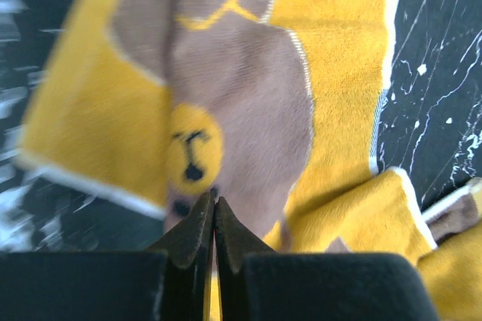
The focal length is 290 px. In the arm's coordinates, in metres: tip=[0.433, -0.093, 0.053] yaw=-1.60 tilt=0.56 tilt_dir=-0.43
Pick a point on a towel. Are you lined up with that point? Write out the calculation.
Towel: at (204, 95)
Going straight down, the gripper lands at: (208, 187)
Offset right in the picture ≈ 0.000 m
Offset up in the picture ≈ 0.050 m
Picture right, in the arm's axes = (cos(yaw), sin(yaw)) = (cos(-1.60), sin(-1.60)) = (-0.029, -1.000)
Picture up, in the arm's axes = (-sin(yaw), cos(yaw)) = (1.000, -0.029)
Move = offset right · picture right + offset up · picture up = 0.000 · (-0.029, -1.000) + 0.050 · (1.000, -0.029) = (0.050, -0.001) m
New position = tip + move = (0.433, -0.093) + (0.050, -0.001) = (0.483, -0.094) m
Distance to move = √(0.050² + (-0.001)²) = 0.050 m
Lined up (within 0.02 m)? 0.050 ≥ 0.02, so no
